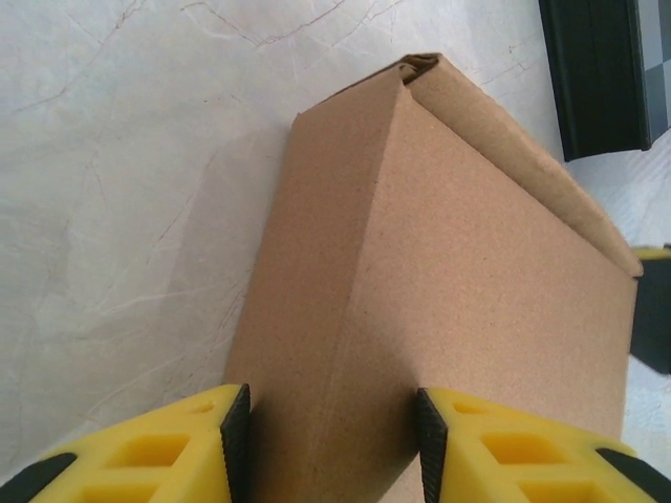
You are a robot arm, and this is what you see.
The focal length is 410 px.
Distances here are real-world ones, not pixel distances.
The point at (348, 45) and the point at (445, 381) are 11.6 centimeters apart.
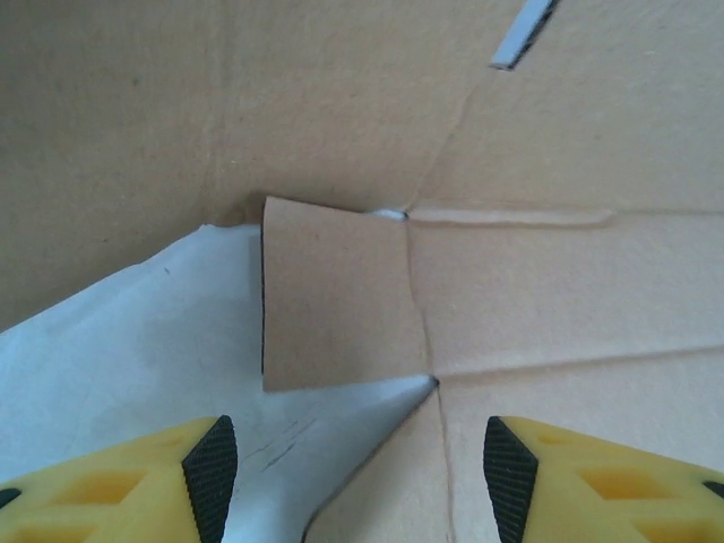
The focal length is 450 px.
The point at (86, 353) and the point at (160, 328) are 1.7 centimeters apart.
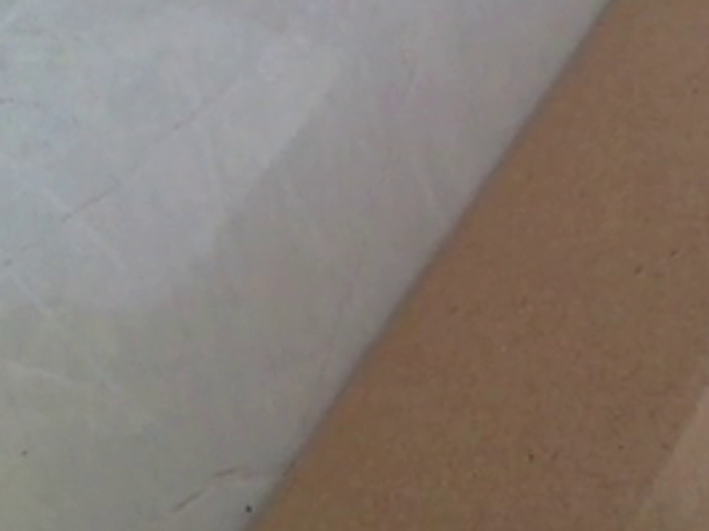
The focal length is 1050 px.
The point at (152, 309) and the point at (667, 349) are 5.3 centimeters apart.
